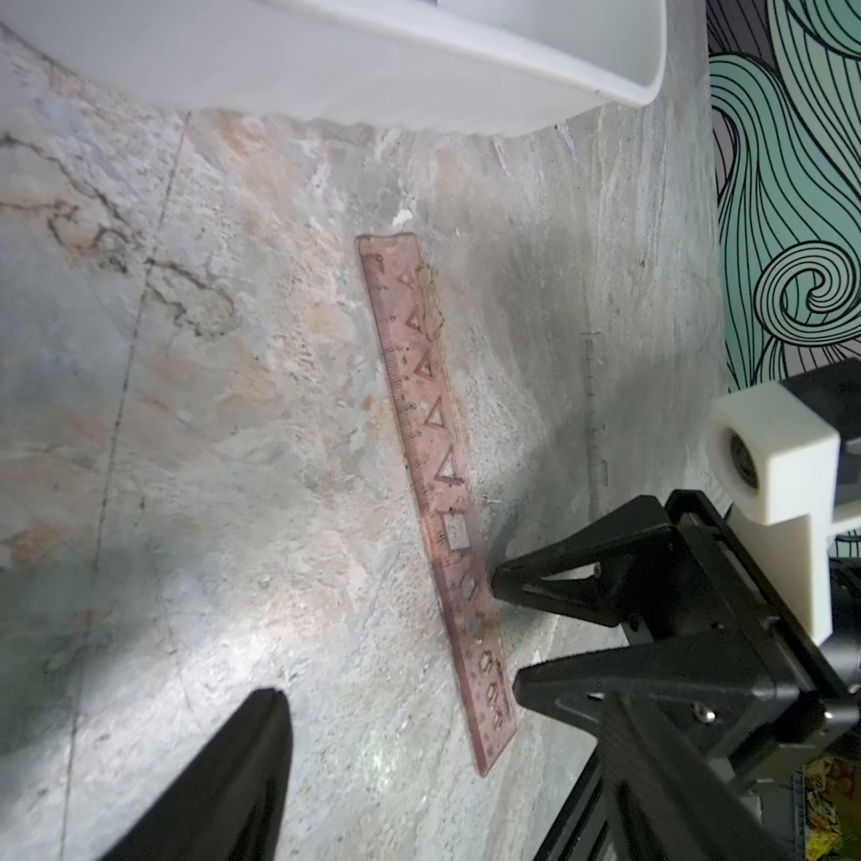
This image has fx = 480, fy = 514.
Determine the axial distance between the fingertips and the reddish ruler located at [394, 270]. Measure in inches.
4.7 in
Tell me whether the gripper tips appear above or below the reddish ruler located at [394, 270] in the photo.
below
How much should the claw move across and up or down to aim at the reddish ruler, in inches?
0.7 in left, then 2.4 in up
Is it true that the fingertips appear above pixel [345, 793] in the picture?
yes
